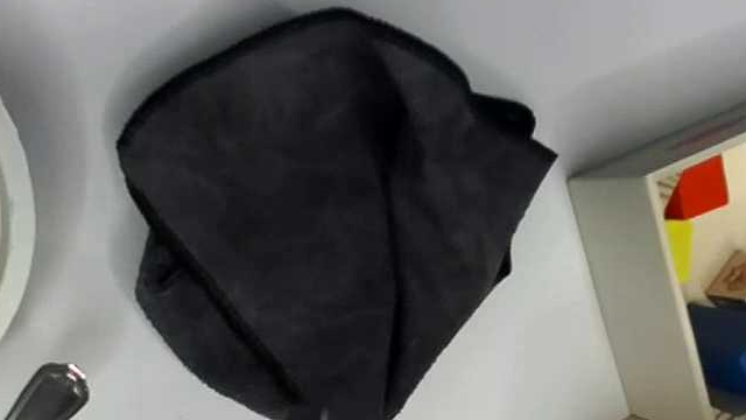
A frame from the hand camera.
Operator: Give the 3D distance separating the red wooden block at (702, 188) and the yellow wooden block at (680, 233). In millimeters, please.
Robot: 24
